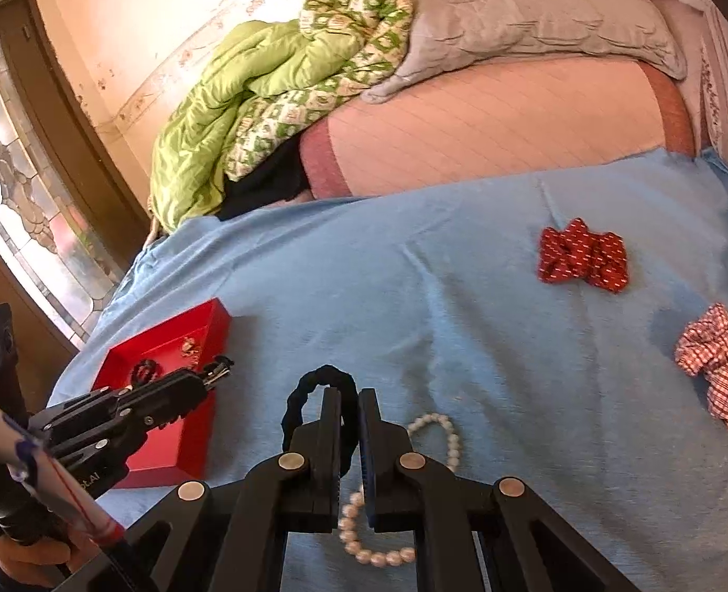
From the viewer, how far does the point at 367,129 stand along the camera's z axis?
521 mm

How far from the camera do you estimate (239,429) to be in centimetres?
25.5

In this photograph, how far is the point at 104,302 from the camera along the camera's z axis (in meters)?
0.912

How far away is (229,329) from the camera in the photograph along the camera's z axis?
38.4 centimetres

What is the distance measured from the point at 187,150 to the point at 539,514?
83.6 centimetres

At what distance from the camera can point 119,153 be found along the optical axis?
3.048ft

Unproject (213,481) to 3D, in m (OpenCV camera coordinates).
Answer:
(-0.126, 0.156, 0.216)

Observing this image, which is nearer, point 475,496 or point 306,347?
point 475,496

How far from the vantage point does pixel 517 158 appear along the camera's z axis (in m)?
0.455

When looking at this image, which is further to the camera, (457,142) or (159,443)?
(457,142)

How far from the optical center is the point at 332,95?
0.510 meters

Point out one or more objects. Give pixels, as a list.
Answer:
- pearl bracelet (436, 429)
- black ring-shaped hair tie (304, 398)

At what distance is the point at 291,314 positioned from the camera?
361 mm

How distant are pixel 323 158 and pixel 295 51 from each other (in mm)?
262

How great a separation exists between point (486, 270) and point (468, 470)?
7.71 inches

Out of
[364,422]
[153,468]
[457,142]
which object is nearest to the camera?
[364,422]

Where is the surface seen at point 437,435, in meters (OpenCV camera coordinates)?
(0.051, 0.093, 0.198)

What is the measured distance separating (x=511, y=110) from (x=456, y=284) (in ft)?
1.150
